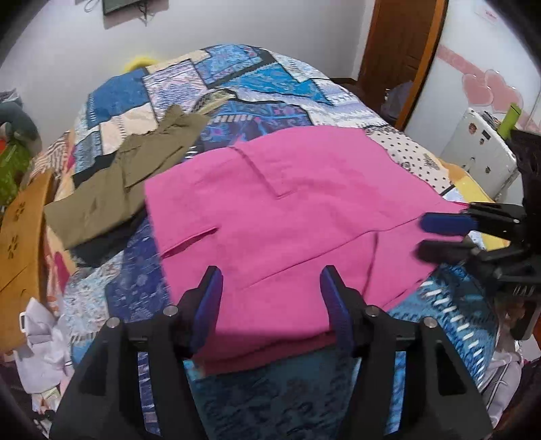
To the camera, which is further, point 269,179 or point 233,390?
point 269,179

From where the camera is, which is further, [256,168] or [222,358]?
[256,168]

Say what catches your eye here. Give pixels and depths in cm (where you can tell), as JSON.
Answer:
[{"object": "white appliance", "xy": [480, 142]}, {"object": "patchwork bedspread", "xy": [237, 78], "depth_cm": 50.8}]

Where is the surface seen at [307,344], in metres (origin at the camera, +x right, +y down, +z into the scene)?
(0.020, 0.070, 0.098)

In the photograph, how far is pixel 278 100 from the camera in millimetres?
336

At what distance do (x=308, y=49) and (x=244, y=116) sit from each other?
6.015 ft

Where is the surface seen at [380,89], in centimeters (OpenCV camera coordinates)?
(115.5, -135.9, 167.5)

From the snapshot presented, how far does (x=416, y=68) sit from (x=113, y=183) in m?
2.245

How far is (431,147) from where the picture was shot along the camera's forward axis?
103.3cm

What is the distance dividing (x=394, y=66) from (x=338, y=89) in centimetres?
176.0

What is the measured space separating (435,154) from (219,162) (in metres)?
1.471

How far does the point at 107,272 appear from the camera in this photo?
0.225m

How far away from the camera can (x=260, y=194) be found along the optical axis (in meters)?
0.161

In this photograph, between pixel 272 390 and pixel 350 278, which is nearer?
pixel 272 390

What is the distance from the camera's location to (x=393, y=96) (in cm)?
137.6

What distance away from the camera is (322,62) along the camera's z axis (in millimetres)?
1615

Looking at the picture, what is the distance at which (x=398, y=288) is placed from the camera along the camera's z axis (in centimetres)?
11.0

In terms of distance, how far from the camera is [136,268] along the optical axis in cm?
16.0
